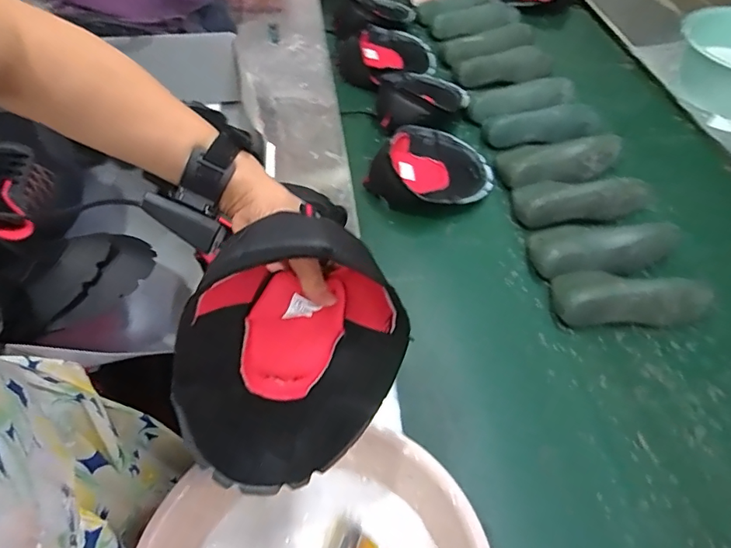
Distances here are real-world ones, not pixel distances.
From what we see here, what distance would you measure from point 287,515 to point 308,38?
1152 millimetres

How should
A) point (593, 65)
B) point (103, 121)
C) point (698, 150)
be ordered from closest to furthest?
point (103, 121), point (698, 150), point (593, 65)

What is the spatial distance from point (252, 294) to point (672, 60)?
51.45 inches

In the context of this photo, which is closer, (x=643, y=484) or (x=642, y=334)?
(x=643, y=484)

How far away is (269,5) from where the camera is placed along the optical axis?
4.469ft

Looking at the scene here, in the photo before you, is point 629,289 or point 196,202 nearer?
point 196,202

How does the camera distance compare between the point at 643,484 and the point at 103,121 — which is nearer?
the point at 103,121

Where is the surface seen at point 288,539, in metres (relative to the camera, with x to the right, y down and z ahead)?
(-0.080, 0.275, 0.506)

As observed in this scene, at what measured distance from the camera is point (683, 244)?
35.75 inches

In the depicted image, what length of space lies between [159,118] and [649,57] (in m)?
1.339

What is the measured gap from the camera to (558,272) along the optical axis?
2.644ft

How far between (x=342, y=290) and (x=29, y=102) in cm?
27.5

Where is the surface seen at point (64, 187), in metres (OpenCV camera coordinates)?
(-0.414, -0.119, 0.674)

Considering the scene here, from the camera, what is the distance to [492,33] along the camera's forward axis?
122.5 cm

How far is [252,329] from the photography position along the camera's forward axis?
0.397 m

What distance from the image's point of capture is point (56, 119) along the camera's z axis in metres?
0.378

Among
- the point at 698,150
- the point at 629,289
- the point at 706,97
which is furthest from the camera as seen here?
the point at 706,97

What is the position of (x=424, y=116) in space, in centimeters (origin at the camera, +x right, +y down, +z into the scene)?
(12.0, -32.2, 99.7)

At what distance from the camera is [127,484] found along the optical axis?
20.04 inches

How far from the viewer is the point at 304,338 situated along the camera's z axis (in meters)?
0.419

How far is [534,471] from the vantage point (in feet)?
2.075

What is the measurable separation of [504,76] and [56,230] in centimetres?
97.8

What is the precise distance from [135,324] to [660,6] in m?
1.669
